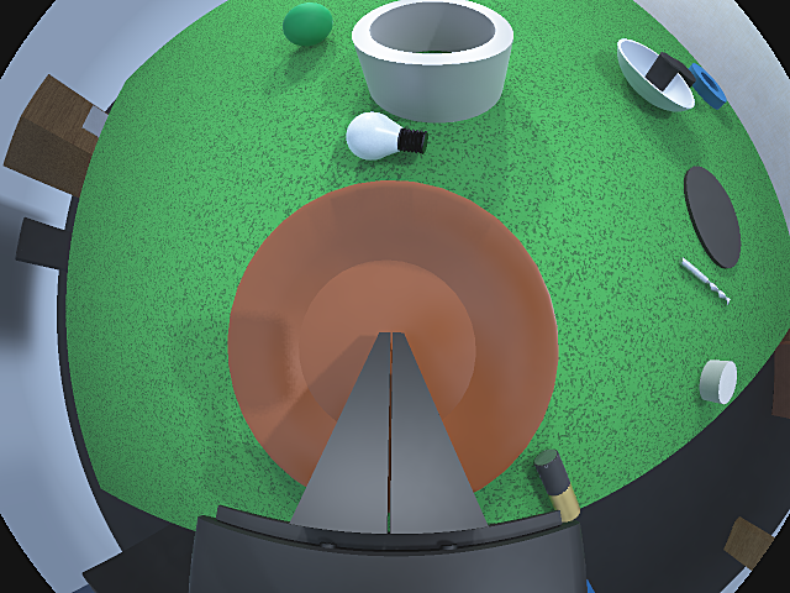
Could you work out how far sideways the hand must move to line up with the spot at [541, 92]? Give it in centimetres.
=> 10.6 to the right
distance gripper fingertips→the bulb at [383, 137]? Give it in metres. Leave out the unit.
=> 0.104
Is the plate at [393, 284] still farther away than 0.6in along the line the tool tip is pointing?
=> yes
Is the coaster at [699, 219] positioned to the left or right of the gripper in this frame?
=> right
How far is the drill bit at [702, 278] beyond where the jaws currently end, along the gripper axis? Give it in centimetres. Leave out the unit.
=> 1.1
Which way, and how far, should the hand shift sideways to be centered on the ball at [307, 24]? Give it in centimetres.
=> 7.2 to the left
